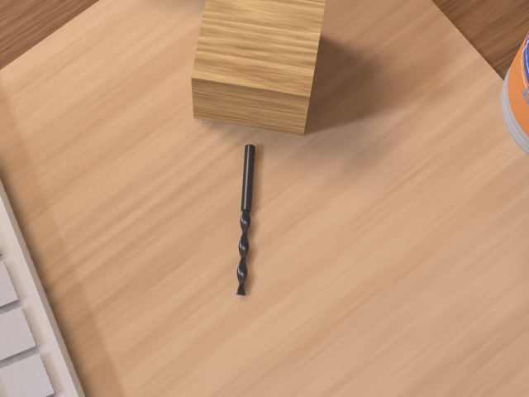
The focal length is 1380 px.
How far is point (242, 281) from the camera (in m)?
0.534
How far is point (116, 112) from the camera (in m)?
0.557
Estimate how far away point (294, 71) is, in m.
0.516
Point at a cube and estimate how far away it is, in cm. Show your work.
Position in the image: (257, 63)
Edge pixels: (197, 49), (314, 68)
Size in the image = √((314 - 197)² + (68 - 49)²) = 119 px
Real size ≈ 4.4 cm
Distance = focal length · real size / size in the image = 1380 · 4.4 / 119 = 51.0 cm
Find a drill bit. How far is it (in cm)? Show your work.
Position in the image: (245, 214)
Edge pixels: (240, 294), (250, 145)
Size in the image = √((250 - 240)² + (294 - 145)²) = 149 px
Real size ≈ 6.0 cm
Distance = focal length · real size / size in the image = 1380 · 6.0 / 149 = 55.6 cm
